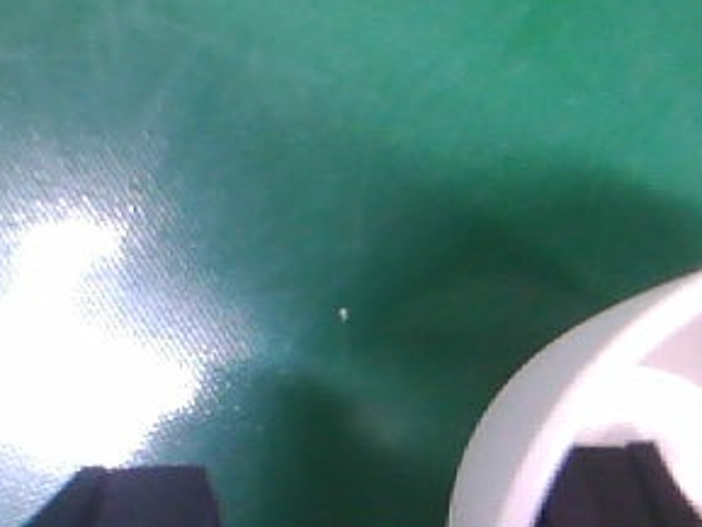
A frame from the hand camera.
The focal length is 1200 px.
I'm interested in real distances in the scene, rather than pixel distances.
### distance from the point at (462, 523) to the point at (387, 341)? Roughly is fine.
roughly 7 cm

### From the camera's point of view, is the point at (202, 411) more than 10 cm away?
yes

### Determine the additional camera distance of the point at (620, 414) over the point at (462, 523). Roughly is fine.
roughly 5 cm

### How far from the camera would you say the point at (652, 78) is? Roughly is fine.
roughly 21 cm

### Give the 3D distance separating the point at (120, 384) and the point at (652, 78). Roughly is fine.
roughly 11 cm

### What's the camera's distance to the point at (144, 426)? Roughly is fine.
roughly 20 cm

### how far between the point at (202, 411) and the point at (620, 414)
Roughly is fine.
roughly 7 cm

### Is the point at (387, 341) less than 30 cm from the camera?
yes

